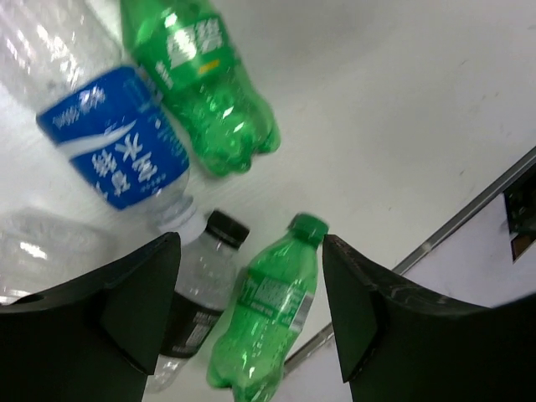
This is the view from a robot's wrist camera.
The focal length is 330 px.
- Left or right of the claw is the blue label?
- left
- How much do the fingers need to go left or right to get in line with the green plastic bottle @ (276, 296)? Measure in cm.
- right 1.7 centimetres
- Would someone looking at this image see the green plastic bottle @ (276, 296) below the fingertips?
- yes
